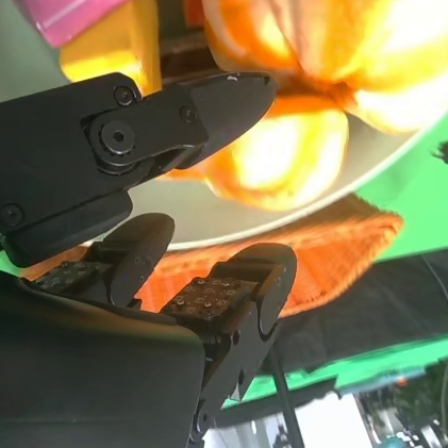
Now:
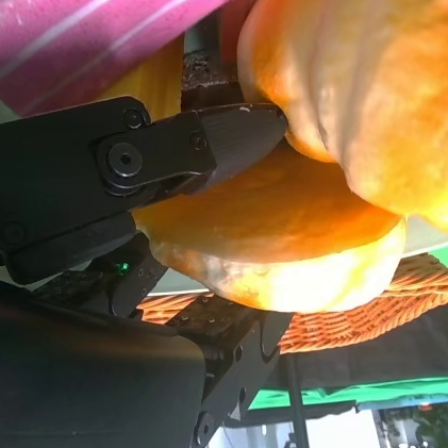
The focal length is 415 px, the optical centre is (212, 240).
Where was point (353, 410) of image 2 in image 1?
[336, 395]
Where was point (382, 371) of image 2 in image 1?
[355, 345]
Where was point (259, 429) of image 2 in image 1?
[249, 427]
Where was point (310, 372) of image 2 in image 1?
[290, 355]
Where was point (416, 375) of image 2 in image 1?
[386, 344]
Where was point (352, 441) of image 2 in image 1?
[339, 427]
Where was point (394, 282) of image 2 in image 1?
[343, 224]
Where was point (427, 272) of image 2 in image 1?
[367, 214]
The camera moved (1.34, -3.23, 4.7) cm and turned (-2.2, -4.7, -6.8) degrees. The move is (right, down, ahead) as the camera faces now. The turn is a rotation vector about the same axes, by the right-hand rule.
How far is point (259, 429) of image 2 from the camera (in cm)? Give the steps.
Same point in image 1: (249, 427)
Lens distortion: small
Without the rotation = (249, 427) rotated by (2.2, 4.7, 6.8) degrees = (261, 415)
Shift in y = 415 − 429 = -14 px
Pixels from centre = 415 − 240 = 175 px
Depth = (focal length × move down − pixels from centre × move ahead) / shift = (415 × (-3.23) − 175 × 4.7) / (-14) = (-1340.45 − 822.5) / (-14) = -2162.95 / (-14) = 154.5 cm
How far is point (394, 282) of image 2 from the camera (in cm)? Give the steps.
Same point in image 1: (343, 224)
Lens distortion: small
Without the rotation = (343, 224) rotated by (2.2, 4.7, 6.8) degrees = (384, 226)
Shift in y = 226 − 282 = -56 px
Pixels from centre = 226 − 240 = -14 px
Depth = (focal length × move down − pixels from centre × move ahead) / shift = (415 × (-3.23) − (-14) × 4.7) / (-56) = (-1340.45 − (-65.8)) / (-56) = -1274.65 / (-56) = 22.8 cm
